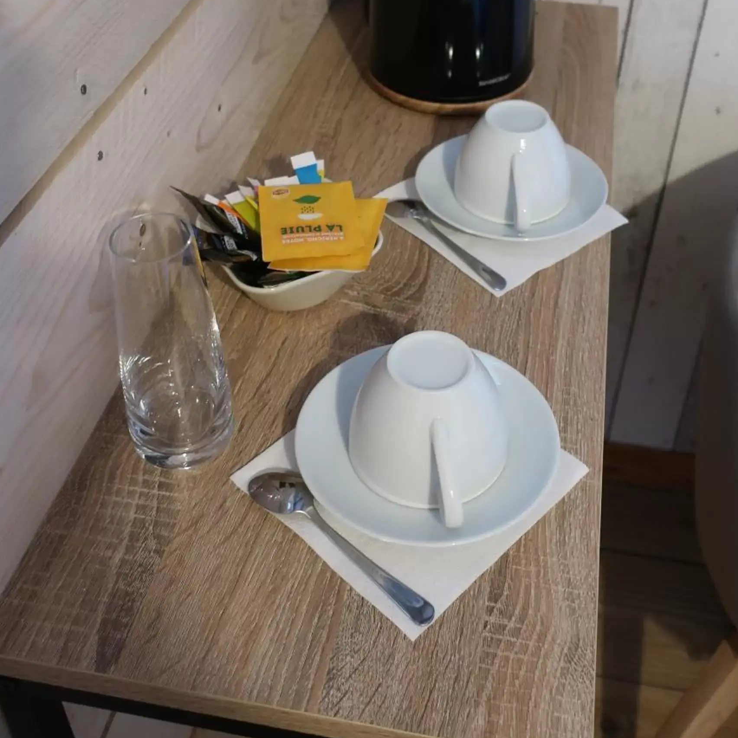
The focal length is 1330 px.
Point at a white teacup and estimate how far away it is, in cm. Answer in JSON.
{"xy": [429, 426], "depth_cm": 68.7}
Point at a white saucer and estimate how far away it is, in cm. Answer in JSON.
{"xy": [401, 518], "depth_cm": 70.2}
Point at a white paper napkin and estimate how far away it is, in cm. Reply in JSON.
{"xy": [405, 557], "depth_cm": 69.7}
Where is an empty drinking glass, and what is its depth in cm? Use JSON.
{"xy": [169, 344], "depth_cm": 77.7}
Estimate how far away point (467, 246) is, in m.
0.908
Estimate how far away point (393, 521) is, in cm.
69.9
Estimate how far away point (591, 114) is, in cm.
108.4
